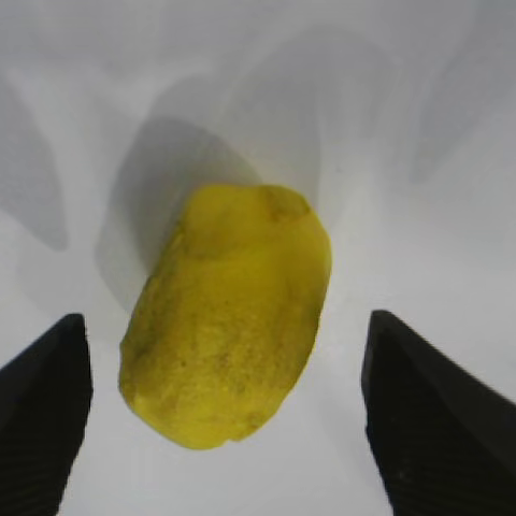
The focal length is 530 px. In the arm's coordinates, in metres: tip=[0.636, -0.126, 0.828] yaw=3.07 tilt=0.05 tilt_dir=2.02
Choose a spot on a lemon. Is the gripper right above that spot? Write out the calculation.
Lemon: at (227, 314)
Spot straight below the gripper: (225, 348)
Offset right in the image ~ 0.000 m
Offset up in the image ~ 0.010 m
Image right, in the arm's axes = (cos(yaw), sin(yaw)) = (cos(3.07), sin(3.07)) = (-0.997, 0.072)
Image up, in the arm's axes = (-sin(yaw), cos(yaw)) = (-0.072, -0.997)
Move = offset right * image right + offset up * image up = 0.000 * (-0.997, 0.072) + 0.010 * (-0.072, -0.997) = (-0.001, -0.010) m
New position = tip + move = (0.636, -0.126) + (-0.001, -0.010) = (0.635, -0.136) m
Distance to move = sqrt((-0.001)**2 + (-0.010)**2) = 0.010 m
Lined up (within 0.02 m)? 0.010 < 0.02, so yes
